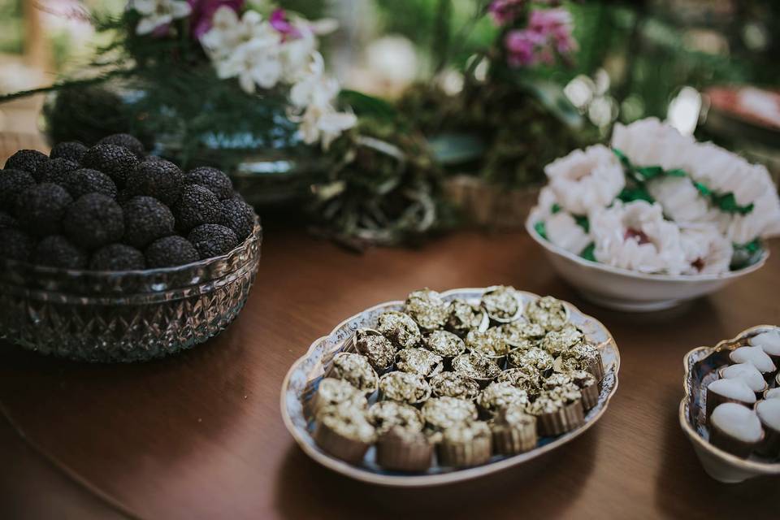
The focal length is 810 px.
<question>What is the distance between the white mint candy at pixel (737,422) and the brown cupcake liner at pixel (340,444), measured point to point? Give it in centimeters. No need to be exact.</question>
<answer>26 centimeters.</answer>
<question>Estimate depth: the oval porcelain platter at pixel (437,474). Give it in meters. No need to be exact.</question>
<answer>0.50 meters.</answer>
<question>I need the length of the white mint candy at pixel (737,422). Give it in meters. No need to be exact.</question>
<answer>0.03 meters.</answer>
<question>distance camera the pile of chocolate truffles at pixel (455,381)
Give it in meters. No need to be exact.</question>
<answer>0.56 meters.</answer>
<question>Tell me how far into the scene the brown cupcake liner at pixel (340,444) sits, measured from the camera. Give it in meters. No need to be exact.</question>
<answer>0.49 meters.</answer>
